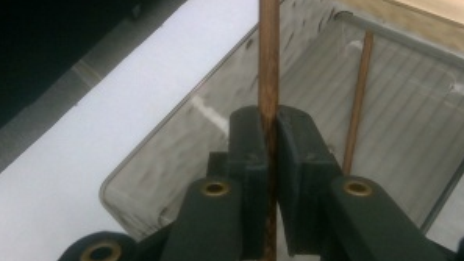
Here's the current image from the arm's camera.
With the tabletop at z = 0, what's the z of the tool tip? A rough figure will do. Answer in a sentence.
I'd estimate 151 mm.

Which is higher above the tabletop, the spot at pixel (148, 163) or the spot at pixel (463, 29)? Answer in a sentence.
The spot at pixel (148, 163) is higher.

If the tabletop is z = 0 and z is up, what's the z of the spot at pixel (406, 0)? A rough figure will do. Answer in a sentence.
Its height is 31 mm.

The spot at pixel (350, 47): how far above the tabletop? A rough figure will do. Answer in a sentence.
It's 0 mm up.

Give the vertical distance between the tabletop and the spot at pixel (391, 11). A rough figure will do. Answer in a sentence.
It's 19 mm up.

